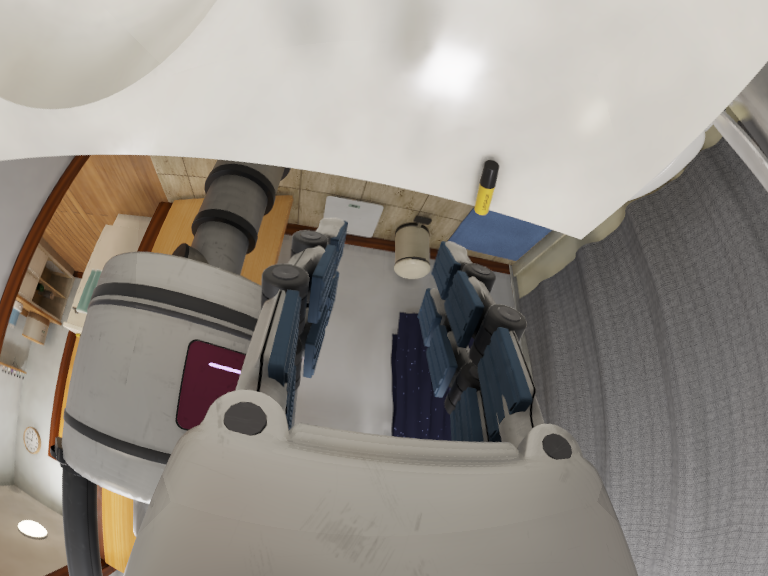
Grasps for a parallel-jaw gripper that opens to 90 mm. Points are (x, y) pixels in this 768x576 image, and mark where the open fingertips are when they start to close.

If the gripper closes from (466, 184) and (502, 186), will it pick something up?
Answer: Yes

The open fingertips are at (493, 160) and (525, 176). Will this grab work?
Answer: No

